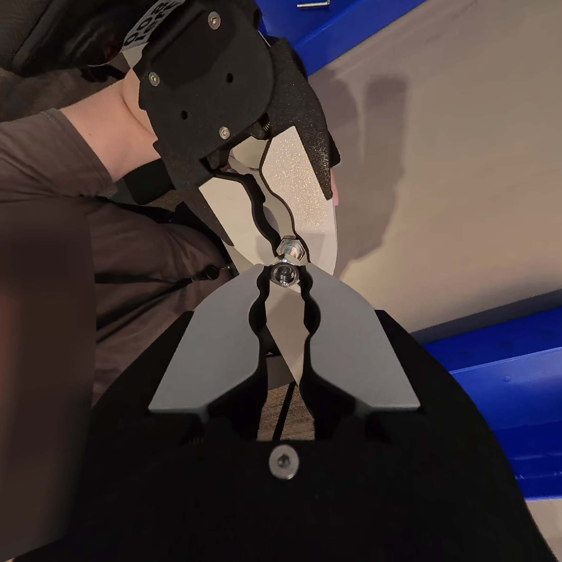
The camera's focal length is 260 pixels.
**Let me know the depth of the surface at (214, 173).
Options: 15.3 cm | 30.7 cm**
15.3 cm

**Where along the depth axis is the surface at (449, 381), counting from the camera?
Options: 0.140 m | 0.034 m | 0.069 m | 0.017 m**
0.069 m

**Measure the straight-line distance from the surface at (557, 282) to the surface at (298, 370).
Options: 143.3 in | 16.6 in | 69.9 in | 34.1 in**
16.6 in

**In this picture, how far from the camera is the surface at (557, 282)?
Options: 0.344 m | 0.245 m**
0.344 m

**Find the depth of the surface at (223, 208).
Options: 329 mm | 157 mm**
157 mm

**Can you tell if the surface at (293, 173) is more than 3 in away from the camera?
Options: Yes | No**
Yes

